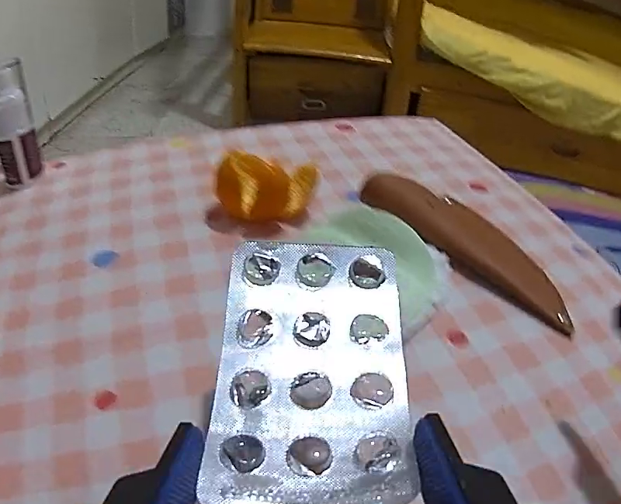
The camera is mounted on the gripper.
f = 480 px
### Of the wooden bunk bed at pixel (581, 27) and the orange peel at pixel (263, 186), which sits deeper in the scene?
The more distant is the wooden bunk bed.

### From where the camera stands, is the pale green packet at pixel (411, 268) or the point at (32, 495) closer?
The point at (32, 495) is in front.

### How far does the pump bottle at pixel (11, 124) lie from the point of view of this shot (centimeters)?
The depth is 28.5 cm.

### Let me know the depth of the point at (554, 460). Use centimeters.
Roughly 16.5 cm.

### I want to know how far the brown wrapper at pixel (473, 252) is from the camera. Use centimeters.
Roughly 25.5 cm.

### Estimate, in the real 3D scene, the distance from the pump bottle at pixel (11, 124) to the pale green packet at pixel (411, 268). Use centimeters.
It's about 28.6 cm.

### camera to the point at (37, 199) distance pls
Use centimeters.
Roughly 29.7 cm.

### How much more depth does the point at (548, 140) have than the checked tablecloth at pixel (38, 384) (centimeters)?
I'd say 109.5 cm.

